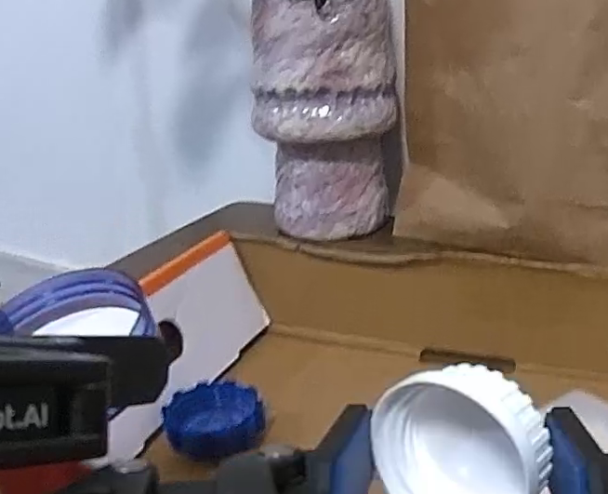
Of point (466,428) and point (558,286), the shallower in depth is point (466,428).
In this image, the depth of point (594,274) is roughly thirty-six centimetres.
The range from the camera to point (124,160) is ninety-three centimetres.
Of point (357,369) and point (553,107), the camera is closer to point (357,369).
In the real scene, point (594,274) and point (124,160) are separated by seventy-two centimetres, point to point.
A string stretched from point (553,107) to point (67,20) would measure seventy centimetres.
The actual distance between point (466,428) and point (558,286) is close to twenty-six centimetres.
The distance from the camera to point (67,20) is ninety-two centimetres.
